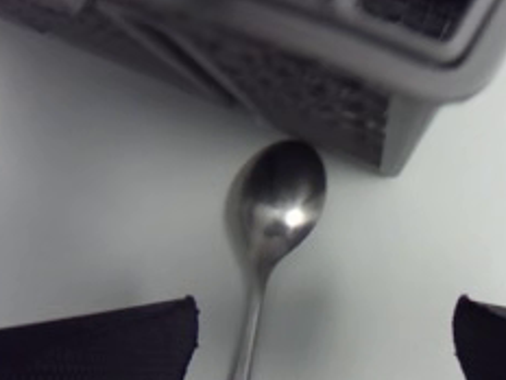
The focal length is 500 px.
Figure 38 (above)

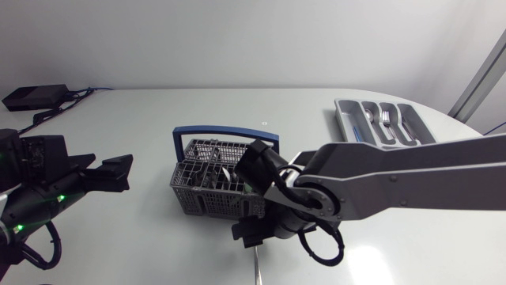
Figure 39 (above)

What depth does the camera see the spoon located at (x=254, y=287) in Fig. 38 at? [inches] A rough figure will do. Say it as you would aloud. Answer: seven inches
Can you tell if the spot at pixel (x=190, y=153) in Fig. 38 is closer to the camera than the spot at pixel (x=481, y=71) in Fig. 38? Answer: no
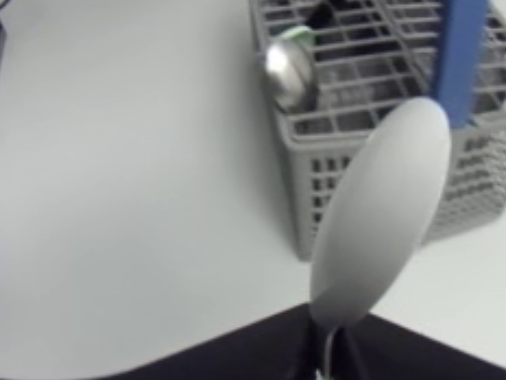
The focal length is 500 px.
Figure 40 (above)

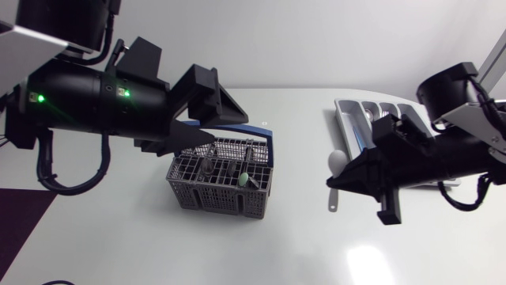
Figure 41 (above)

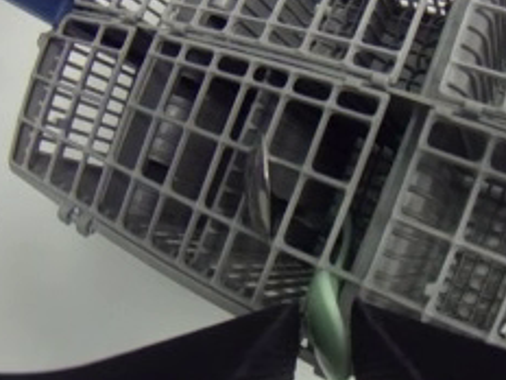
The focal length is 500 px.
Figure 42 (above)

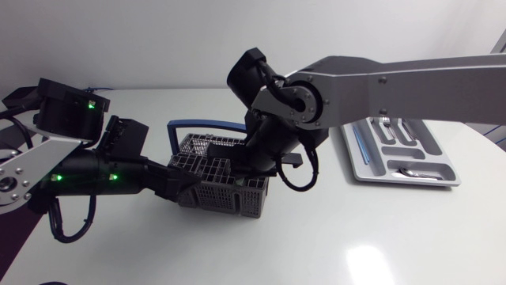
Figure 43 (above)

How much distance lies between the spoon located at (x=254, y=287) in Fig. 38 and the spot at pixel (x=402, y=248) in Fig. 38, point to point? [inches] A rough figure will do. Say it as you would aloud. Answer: two inches
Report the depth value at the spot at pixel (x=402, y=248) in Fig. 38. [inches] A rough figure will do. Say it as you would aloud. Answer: six inches
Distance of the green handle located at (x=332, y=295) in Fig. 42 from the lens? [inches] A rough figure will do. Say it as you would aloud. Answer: five inches
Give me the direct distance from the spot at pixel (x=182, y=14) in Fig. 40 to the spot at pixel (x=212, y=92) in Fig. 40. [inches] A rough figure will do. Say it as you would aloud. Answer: five inches
